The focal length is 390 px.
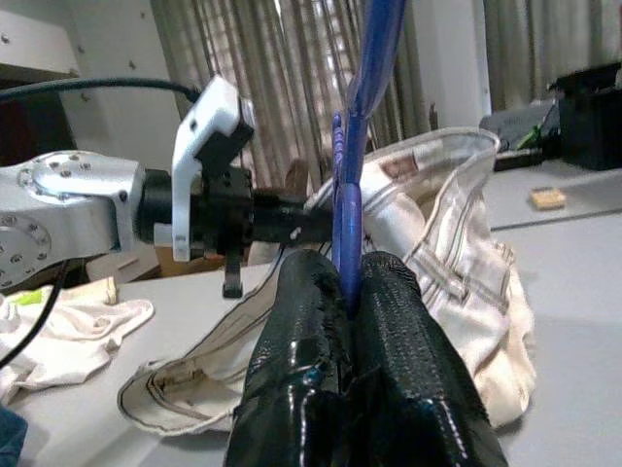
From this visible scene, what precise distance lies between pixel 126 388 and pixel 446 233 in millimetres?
284

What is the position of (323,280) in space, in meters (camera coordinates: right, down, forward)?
(0.002, 0.010, 0.076)

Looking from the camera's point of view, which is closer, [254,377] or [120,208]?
[254,377]

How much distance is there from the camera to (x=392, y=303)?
0.235 feet

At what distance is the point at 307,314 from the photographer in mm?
65

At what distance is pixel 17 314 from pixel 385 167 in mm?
622

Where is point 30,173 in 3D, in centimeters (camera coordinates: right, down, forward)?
(-17.2, -3.3, 23.7)

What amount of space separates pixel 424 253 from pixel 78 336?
21.67 inches

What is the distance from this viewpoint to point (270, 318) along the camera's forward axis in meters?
0.069

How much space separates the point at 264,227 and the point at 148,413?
0.606ft

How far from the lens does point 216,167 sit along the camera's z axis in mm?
230

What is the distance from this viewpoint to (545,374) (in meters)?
0.302

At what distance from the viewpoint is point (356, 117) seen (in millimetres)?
79

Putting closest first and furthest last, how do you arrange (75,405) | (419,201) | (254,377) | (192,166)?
(254,377) < (192,166) < (419,201) < (75,405)

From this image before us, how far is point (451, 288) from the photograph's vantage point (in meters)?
0.249

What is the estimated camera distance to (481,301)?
253 mm

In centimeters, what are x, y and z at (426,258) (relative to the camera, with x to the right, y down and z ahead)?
(7.5, 2.0, 25.9)

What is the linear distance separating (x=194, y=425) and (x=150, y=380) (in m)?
0.062

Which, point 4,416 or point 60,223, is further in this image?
point 4,416

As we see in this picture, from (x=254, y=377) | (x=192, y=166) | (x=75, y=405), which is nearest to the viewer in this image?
(x=254, y=377)

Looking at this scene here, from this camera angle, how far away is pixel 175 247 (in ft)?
0.840

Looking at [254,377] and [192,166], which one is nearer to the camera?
[254,377]

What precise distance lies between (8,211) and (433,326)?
0.249 meters
